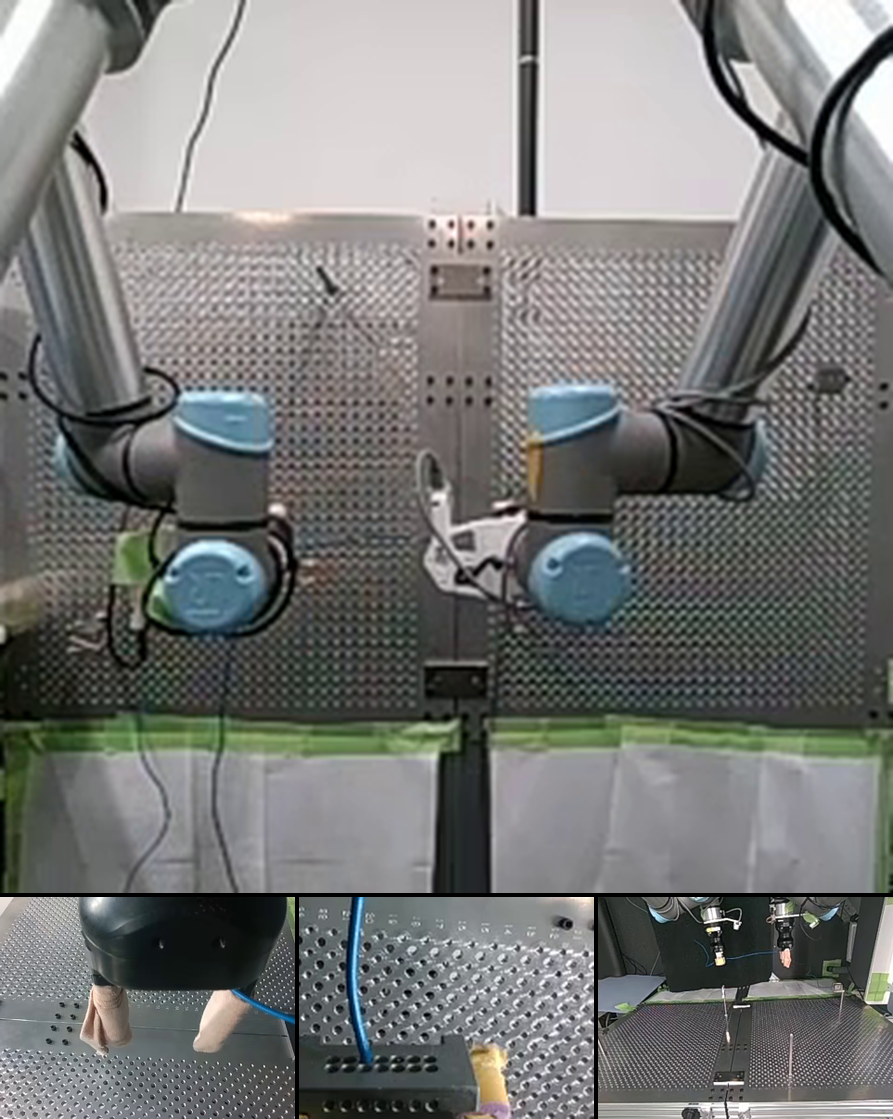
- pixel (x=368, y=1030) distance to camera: 47.9 cm
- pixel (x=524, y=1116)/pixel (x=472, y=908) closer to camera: pixel (x=472, y=908)
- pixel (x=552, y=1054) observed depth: 51.1 cm
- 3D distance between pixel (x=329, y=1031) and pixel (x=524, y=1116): 20.6 cm
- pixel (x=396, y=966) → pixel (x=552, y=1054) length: 16.9 cm
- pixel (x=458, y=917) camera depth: 45.4 cm
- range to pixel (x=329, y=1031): 47.4 cm
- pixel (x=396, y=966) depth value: 46.1 cm
